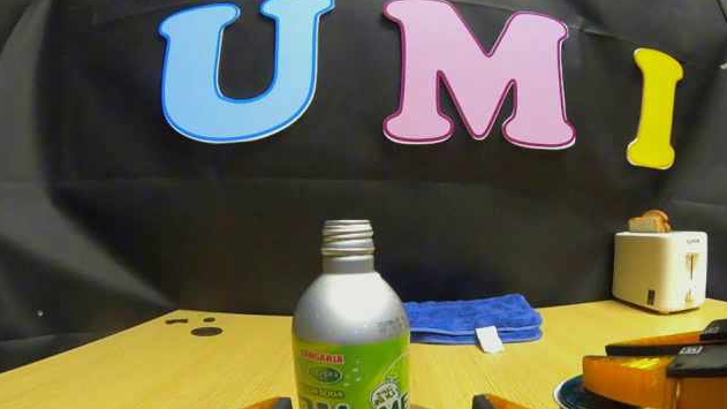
1. Range to the teacup seen at (x=592, y=401)? Use cm. Digits only.
18.9
2. Range to the melon soda bottle seen at (x=349, y=386)? Use cm. Digits only.
15.1
3. Range to the spot at pixel (x=512, y=307)? Use cm. Digits only.
57.0
4. Range to the spot at pixel (x=99, y=69)? Use cm. Digits only.
55.9
5. Range to the spot at pixel (x=210, y=89)? Use cm. Digits only.
56.6
6. Range to the spot at pixel (x=519, y=248)? Use cm. Digits only.
62.6
